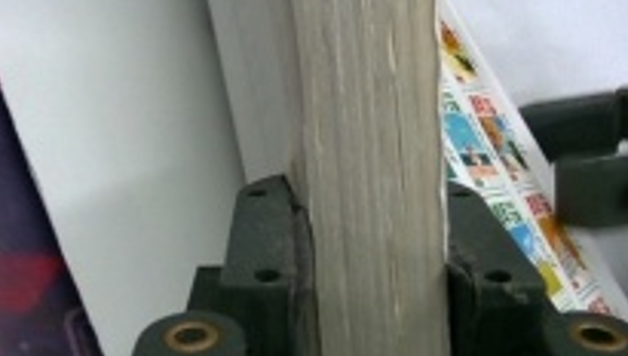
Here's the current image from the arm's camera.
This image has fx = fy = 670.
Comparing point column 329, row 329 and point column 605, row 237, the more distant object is point column 605, row 237.
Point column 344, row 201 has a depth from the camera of 0.083 metres.
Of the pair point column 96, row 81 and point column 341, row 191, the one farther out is point column 96, row 81.
